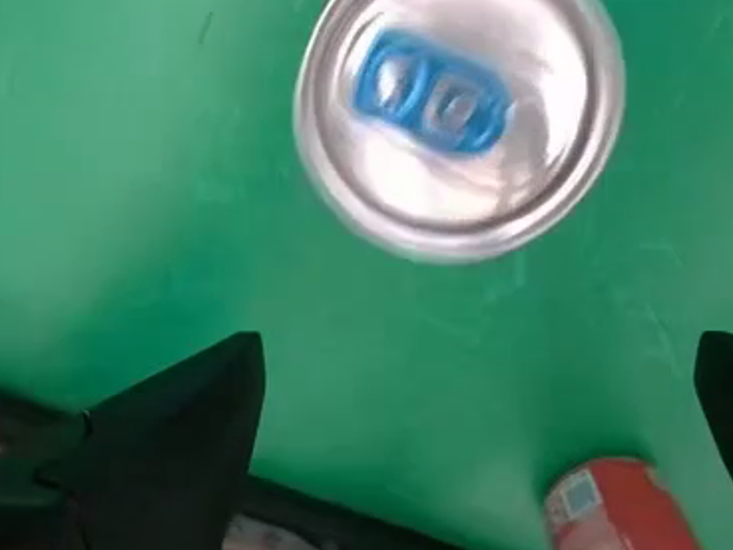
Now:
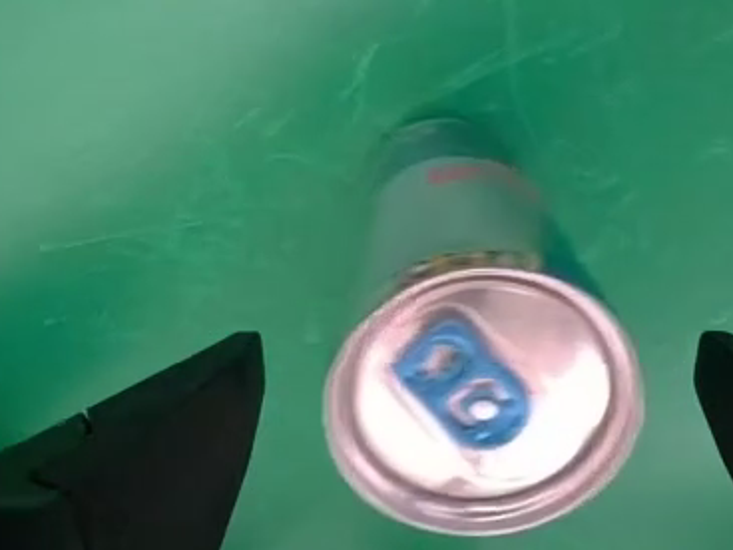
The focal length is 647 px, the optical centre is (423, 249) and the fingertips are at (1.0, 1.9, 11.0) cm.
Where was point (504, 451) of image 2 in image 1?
[501, 148]
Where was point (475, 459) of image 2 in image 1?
[480, 172]
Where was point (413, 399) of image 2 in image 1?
[398, 133]
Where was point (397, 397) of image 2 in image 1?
[388, 139]
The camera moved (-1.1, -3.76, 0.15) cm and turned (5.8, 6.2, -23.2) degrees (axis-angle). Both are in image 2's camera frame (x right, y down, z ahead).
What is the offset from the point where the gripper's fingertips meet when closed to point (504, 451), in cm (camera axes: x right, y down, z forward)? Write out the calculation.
Match in image 1: (501, 148)
Lens distortion: small
Without the rotation = (501, 148) rotated by (-5.8, -6.2, 23.2) degrees = (452, 237)
Parallax in y = 237 - 451 = -214 px
Pixels from centre = 237 - 249 = -12 px
Depth = (focal length · move down - pixels from centre · move ahead) / parallax = (647 · (-3.76) - (-12) · 0.15) / (-214) = (-2432.72 - (-1.8)) / (-214) = -2430.92 / (-214) = 11.4 cm
Right of the camera = (x - centre x) · depth / focal length = (504 - 423) · 11.4 / 647 = 1.4 cm
Down from the camera = (y - centre y) · depth / focal length = (451 - 249) · 11.4 / 647 = 3.6 cm
Offset = (right, down, depth) - fingertips = (1.4, 3.6, 11.4) - (1.0, 1.9, 11.0) = (0.4, 1.7, 0.4) cm
Between the fingers? maybe
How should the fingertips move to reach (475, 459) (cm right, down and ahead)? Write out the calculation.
Match in image 1: (480, 172)
Lens distortion: small
Without the rotation = (480, 172) rotated by (-5.8, -6.2, 23.2) degrees = (424, 251)
Parallax in y = 251 - 459 = -208 px
Pixels from centre = 251 - 249 = 2 px
Depth = (focal length · move down - pixels from centre · move ahead) / parallax = (647 · (-3.76) - 2 · 0.15) / (-208) = (-2432.72 - 0.3) / (-208) = -2433.02 / (-208) = 11.7 cm
Right of the camera = (x - centre x) · depth / focal length = (475 - 423) · 11.7 / 647 = 0.9 cm
Down from the camera = (y - centre y) · depth / focal length = (459 - 249) · 11.7 / 647 = 3.8 cm
Offset = (right, down, depth) - fingertips = (0.9, 3.8, 11.7) - (1.0, 1.9, 11.0) = (-0.1, 1.9, 0.7) cm
Between the fingers? no
